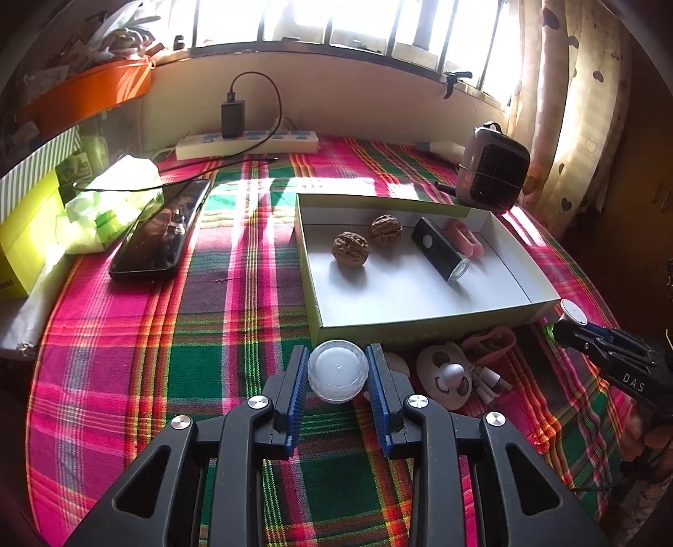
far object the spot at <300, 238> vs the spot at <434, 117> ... spot at <434, 117>
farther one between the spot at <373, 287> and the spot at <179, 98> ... spot at <179, 98>
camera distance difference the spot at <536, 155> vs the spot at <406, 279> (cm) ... 17.3
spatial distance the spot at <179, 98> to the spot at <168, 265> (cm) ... 44.2
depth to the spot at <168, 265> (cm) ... 18.1
